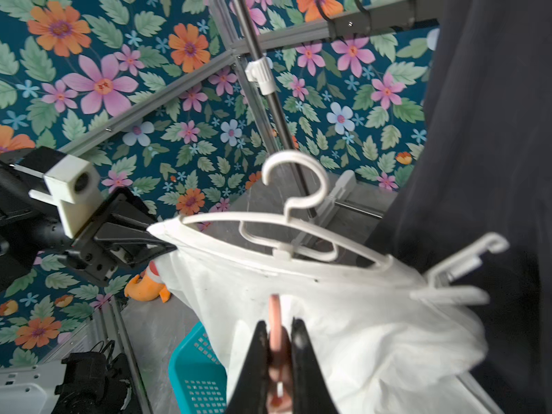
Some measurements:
> Give the depth of point <274, 360> relative to the camera. A rough figure will do. Say it as you would aloud.
eight centimetres
> For my depth test, please say which of point <27, 133> and point <149, 74> is the farther object.
point <149, 74>
> Let me know the depth of point <139, 123>. A rough figure will do. Say it as you would aloud.
sixty-five centimetres
> How far is point <32, 57> beyond point <307, 378> as seen from the camera? A rough figure will do. Say it as you would aloud.
forty-two centimetres
> distance camera point <37, 27>
A rough figure will do. Say it as you would aloud.
forty-eight centimetres
